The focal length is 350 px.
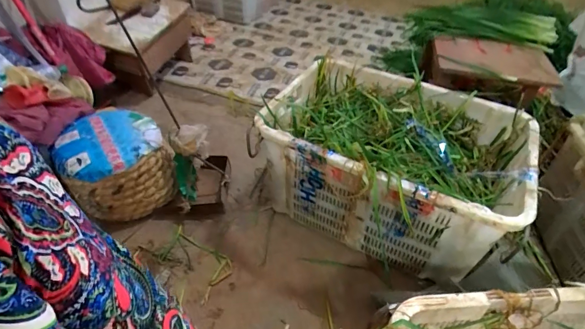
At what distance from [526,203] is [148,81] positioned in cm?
171.2

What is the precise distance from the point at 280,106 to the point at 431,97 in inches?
19.83

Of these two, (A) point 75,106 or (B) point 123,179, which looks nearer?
(B) point 123,179

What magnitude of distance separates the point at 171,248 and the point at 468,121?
40.61 inches

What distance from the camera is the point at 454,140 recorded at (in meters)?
1.146

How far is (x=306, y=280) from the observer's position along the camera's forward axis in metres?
0.987

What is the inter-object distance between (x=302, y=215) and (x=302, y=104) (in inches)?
17.14

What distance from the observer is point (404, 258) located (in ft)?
3.207

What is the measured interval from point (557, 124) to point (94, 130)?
1649 mm

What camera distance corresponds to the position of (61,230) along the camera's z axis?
0.662 feet

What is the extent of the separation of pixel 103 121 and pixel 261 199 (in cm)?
58.8

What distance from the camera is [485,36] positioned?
1354mm

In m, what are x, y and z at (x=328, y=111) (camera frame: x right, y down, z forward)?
(0.132, -0.196, 1.274)

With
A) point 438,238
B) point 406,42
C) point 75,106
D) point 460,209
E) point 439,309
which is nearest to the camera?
point 439,309

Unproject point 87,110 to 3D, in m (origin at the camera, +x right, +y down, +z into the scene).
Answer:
(-0.707, -0.188, 1.203)

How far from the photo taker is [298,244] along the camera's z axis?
1107mm

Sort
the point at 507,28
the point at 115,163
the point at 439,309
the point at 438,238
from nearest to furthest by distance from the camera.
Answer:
the point at 439,309, the point at 438,238, the point at 115,163, the point at 507,28

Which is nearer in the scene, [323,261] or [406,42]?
[323,261]

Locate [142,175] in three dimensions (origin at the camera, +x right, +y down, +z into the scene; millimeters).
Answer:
(-458, 34, 1064)

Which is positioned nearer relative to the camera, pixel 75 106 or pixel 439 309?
pixel 439 309

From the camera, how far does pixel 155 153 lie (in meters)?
1.099

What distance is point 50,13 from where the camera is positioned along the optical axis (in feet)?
4.528

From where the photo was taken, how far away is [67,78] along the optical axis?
1212 millimetres
